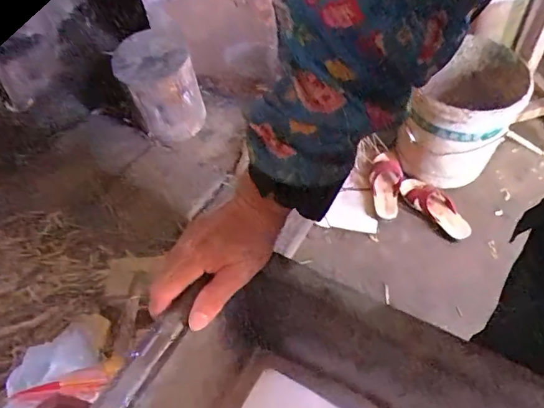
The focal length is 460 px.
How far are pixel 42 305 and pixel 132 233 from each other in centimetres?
31.5

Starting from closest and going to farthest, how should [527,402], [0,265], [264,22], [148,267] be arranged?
1. [527,402]
2. [148,267]
3. [0,265]
4. [264,22]

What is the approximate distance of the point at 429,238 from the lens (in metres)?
1.29

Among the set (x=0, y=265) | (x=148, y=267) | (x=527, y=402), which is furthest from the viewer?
(x=0, y=265)

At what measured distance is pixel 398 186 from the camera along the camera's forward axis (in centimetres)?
135.2

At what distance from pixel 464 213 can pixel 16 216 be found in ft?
4.14

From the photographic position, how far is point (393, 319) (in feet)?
1.20

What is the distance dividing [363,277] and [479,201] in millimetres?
429

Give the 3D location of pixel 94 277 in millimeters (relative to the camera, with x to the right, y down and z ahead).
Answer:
(-452, 188, 1171)

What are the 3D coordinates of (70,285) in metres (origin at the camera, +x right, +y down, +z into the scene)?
(-0.509, 0.205, 1.160)

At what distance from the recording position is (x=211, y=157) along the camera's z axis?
55.21 inches

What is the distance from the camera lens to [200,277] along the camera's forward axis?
15.02 inches

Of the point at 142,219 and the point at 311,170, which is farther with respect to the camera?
the point at 142,219

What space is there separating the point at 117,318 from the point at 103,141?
635 mm

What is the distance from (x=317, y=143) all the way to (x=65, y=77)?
1.35 metres

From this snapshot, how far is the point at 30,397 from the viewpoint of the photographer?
28.76 inches

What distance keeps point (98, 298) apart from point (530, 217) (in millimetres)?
936

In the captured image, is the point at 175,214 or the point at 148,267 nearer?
the point at 148,267

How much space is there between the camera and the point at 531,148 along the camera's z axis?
140.3cm

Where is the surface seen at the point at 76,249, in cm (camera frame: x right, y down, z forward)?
(-52.7, 12.4, 124.5)

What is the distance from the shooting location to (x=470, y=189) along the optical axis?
53.84 inches

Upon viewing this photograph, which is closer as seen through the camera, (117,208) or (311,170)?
(311,170)

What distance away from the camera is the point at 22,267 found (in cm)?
117.7
